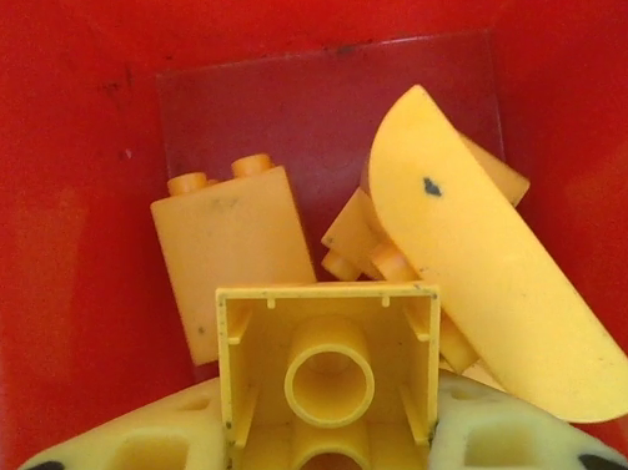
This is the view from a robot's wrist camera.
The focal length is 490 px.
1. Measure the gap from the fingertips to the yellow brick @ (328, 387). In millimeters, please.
15 mm.
